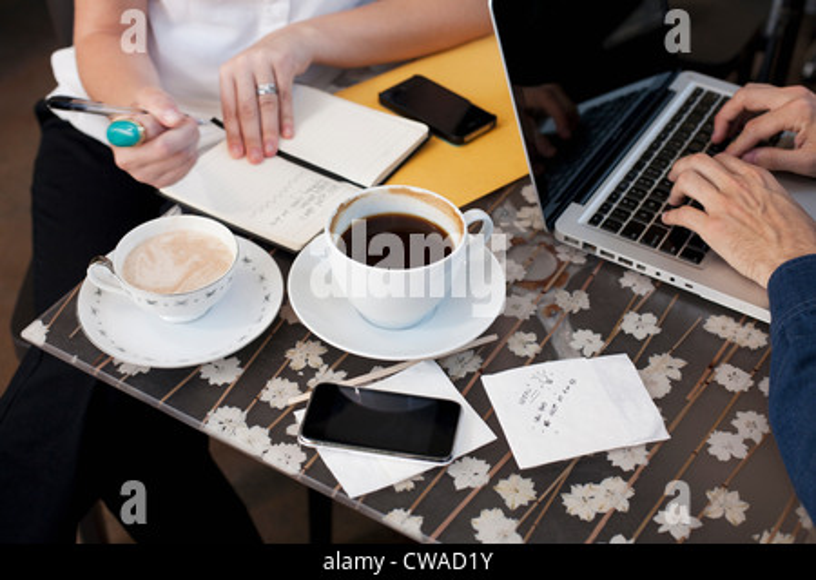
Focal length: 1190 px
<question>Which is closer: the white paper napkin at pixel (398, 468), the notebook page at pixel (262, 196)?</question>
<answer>I'd say the white paper napkin.</answer>
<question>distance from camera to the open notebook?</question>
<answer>Roughly 1.018m from the viewpoint.</answer>
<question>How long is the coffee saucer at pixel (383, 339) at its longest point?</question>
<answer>Somewhere around 0.150m.</answer>
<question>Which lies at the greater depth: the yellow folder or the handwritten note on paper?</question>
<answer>The yellow folder is more distant.</answer>
